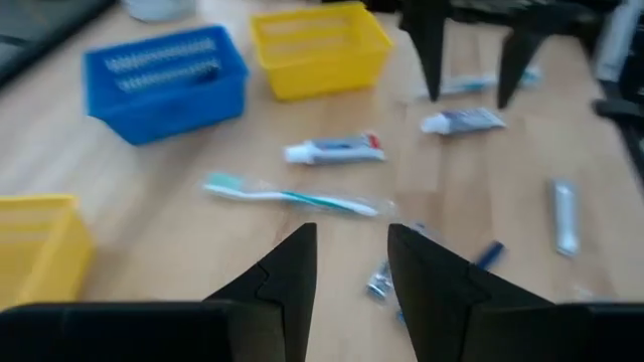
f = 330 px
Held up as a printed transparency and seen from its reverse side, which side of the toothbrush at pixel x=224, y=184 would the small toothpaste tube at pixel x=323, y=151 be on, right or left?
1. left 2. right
1
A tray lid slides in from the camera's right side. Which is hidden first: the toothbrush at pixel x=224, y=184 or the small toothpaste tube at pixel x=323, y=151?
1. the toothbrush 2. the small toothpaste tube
2
